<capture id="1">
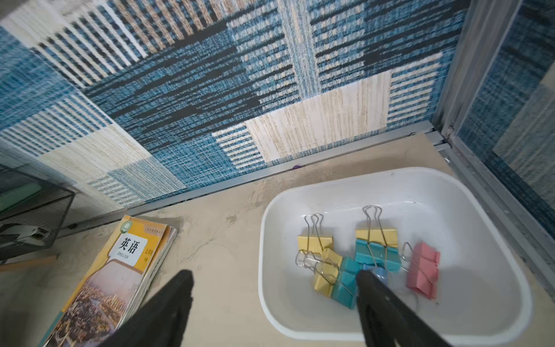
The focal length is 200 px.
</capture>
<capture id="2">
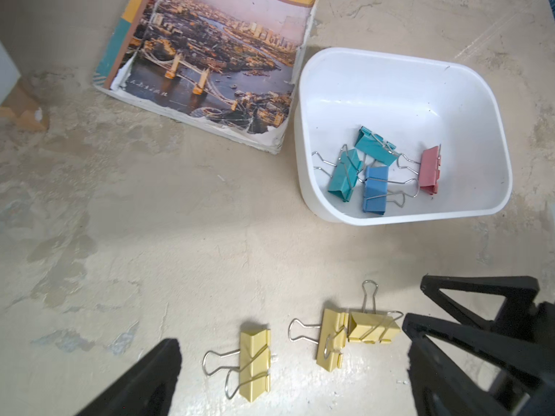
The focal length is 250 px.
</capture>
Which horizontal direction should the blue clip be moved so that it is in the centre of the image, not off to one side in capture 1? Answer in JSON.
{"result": "left"}
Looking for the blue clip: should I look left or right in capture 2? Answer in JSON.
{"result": "right"}
